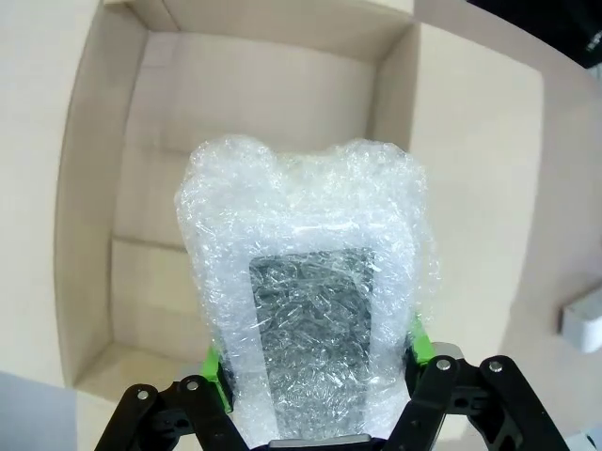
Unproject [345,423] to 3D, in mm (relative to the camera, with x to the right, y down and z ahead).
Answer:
(19, 82, 127)

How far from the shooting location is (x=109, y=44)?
0.756 feet

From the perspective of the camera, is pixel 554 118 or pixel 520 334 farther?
pixel 520 334

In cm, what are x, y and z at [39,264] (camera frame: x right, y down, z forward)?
(-21.1, 2.9, 21.7)

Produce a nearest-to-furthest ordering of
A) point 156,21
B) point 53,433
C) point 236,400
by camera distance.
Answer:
1. point 236,400
2. point 156,21
3. point 53,433

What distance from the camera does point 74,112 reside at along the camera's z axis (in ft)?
0.696

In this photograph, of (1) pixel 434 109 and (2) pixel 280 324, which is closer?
(2) pixel 280 324

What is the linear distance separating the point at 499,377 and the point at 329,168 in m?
0.084

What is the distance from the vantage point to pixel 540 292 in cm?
36.0

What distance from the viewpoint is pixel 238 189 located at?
9.7 centimetres

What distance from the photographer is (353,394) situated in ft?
0.398

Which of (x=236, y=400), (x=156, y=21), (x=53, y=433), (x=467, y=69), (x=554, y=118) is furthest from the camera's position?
(x=53, y=433)

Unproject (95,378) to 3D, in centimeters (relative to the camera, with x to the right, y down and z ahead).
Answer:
(-20.1, 14.7, 27.0)

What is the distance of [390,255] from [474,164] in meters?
0.168

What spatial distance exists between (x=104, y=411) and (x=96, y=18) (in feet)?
1.106

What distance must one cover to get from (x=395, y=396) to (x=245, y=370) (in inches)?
2.44

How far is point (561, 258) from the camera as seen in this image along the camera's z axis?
35.6cm

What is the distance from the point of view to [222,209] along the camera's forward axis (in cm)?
9.5

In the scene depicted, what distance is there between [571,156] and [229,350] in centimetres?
46.5

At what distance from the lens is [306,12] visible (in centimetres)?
23.7

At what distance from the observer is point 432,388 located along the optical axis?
8.9 cm

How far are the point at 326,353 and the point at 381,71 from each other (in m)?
0.283

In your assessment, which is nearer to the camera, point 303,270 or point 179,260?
point 303,270
